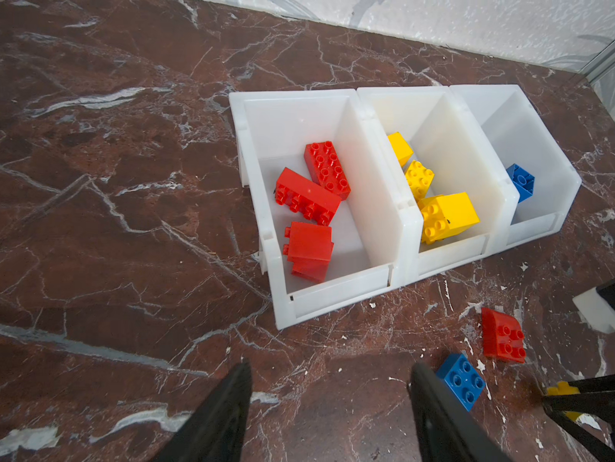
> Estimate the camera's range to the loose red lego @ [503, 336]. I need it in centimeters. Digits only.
24.8
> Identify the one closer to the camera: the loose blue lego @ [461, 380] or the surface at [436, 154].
loose blue lego @ [461, 380]
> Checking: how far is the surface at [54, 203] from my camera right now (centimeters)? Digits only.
24.7
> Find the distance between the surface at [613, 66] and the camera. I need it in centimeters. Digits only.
53.2
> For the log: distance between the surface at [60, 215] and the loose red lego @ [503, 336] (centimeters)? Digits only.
42.7
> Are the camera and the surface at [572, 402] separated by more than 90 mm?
yep
